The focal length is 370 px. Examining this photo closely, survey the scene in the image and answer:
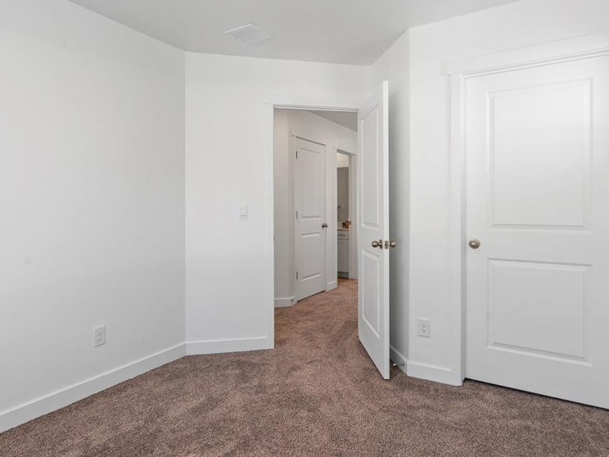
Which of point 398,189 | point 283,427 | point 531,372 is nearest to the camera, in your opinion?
point 283,427

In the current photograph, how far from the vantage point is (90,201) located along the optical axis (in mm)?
2270

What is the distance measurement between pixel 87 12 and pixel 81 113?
25.0 inches

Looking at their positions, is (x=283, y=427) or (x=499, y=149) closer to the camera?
(x=283, y=427)

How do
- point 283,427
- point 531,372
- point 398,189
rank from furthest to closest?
1. point 398,189
2. point 531,372
3. point 283,427

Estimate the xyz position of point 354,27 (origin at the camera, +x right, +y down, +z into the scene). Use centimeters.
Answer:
(33, -135, 253)

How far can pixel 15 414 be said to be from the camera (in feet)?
6.23

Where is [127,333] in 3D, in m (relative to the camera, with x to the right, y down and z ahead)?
(-1.22, 0.72, 2.50)

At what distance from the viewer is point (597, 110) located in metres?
2.13

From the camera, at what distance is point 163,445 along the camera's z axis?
1.76 m

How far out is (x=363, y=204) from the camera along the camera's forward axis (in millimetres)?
3124

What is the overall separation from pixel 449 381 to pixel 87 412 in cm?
220

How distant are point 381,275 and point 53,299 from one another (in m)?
2.03

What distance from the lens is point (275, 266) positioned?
4.40 m

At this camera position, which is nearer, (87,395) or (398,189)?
(87,395)

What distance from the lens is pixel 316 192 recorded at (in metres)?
5.13

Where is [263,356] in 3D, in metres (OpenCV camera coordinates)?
(-0.33, 0.99, 2.90)

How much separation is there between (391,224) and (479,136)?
0.86 meters

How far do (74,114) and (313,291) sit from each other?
357cm

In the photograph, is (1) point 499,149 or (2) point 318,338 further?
(2) point 318,338

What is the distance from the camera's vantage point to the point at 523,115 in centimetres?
230

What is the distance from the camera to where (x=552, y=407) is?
2179mm

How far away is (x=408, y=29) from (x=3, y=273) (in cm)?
285
